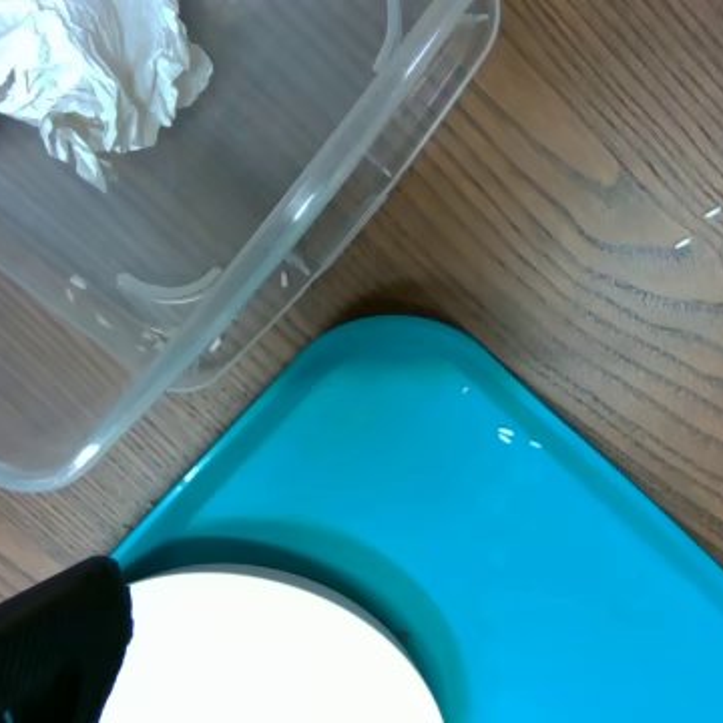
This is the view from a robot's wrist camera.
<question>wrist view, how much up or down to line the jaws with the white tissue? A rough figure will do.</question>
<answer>Up 7 cm</answer>
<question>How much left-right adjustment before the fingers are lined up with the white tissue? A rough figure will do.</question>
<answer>Left 10 cm</answer>
